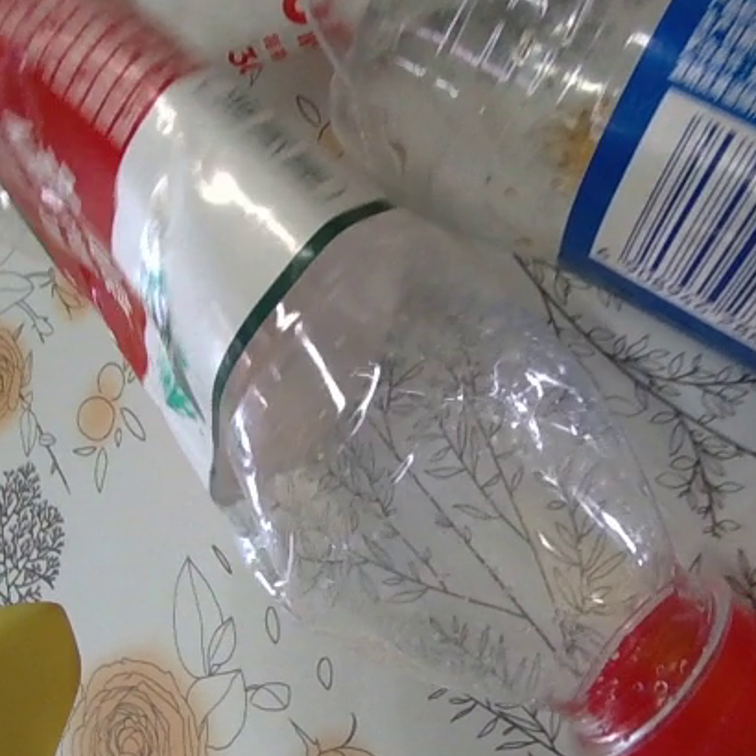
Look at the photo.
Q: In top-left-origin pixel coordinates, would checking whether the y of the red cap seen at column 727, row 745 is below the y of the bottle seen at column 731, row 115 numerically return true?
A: no
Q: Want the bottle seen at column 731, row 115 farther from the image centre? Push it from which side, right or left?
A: left
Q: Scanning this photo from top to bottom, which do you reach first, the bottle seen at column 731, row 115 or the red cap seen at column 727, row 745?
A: the bottle
